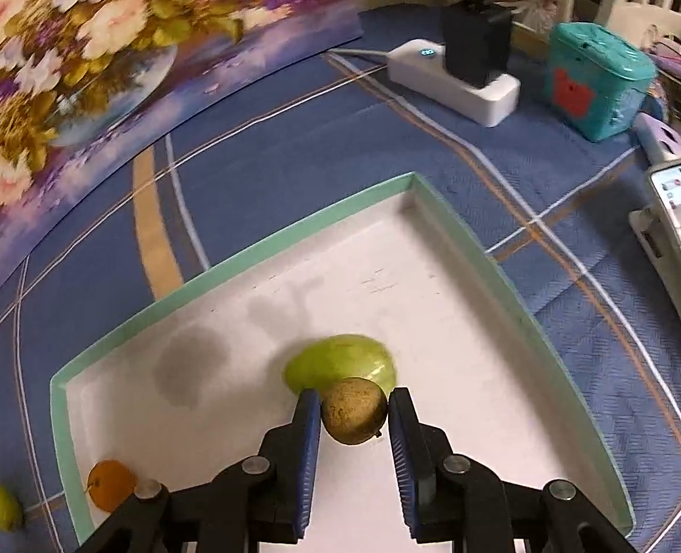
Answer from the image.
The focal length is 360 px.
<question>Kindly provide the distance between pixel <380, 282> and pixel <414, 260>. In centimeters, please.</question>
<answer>2.4 centimeters</answer>
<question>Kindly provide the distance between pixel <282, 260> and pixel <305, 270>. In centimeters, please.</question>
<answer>1.5 centimeters</answer>
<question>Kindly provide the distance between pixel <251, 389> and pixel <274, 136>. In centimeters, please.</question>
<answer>20.4 centimeters</answer>
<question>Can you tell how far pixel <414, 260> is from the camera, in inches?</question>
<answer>7.9 inches</answer>
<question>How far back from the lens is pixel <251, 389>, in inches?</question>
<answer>7.2 inches</answer>
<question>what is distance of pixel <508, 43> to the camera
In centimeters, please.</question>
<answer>20.1 centimeters</answer>
